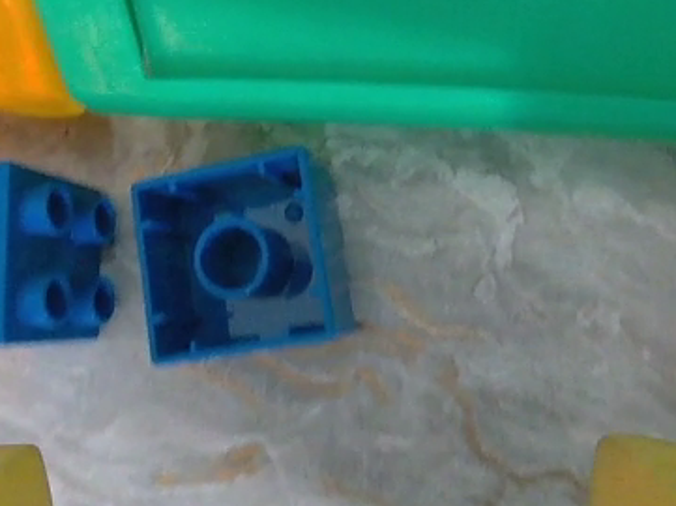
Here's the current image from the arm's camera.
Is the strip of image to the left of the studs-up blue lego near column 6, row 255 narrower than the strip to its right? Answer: yes
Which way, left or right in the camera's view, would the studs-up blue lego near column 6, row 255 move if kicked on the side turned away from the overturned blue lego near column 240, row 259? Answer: right
